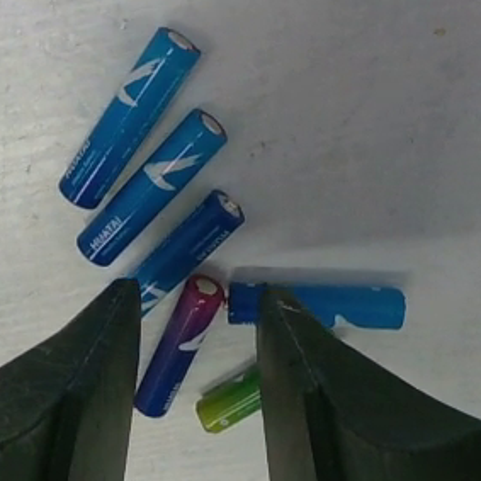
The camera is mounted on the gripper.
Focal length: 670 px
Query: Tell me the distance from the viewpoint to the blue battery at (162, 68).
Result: 134 mm.
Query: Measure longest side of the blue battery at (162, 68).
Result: Around 43 mm long.
